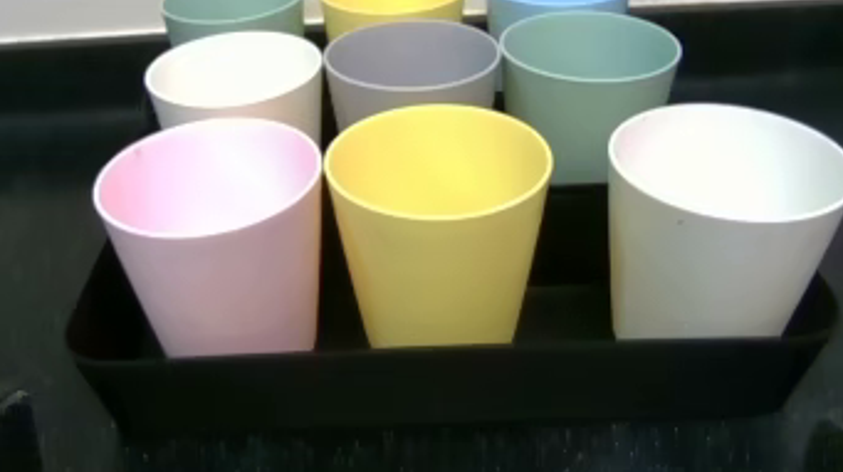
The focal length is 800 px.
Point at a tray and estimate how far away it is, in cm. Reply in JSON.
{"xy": [572, 374], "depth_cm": 27.9}
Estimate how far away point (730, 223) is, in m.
0.242
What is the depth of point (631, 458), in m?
0.280
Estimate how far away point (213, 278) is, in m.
0.258
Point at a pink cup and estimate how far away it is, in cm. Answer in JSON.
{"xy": [208, 189], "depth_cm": 31.3}
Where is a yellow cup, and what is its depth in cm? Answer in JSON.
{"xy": [438, 166], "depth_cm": 31.7}
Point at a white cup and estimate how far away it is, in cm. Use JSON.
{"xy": [730, 186], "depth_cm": 29.4}
